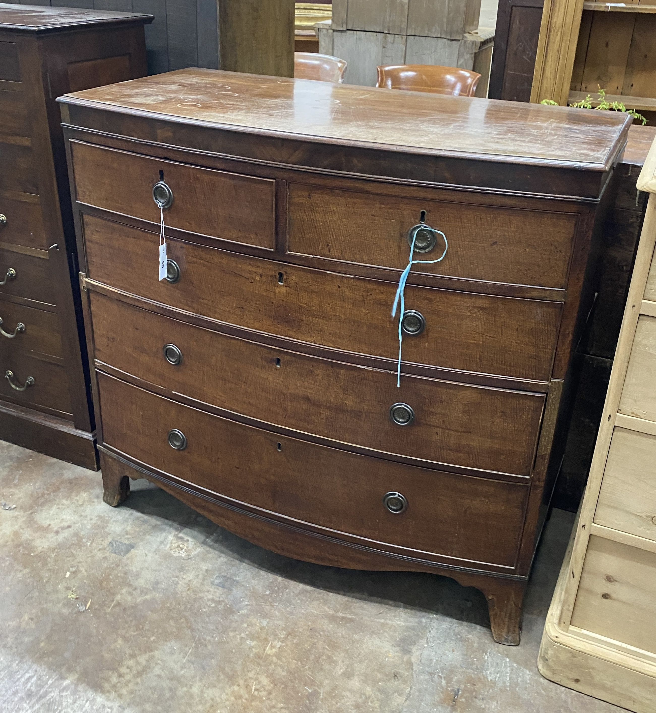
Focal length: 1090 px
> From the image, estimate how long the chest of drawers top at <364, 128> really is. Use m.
close to 1.08 m
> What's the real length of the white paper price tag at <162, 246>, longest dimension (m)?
close to 0.15 m
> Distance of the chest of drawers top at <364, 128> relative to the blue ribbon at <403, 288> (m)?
0.32 m or so.
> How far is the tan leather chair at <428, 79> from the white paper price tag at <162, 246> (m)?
They're about 1.71 m apart.
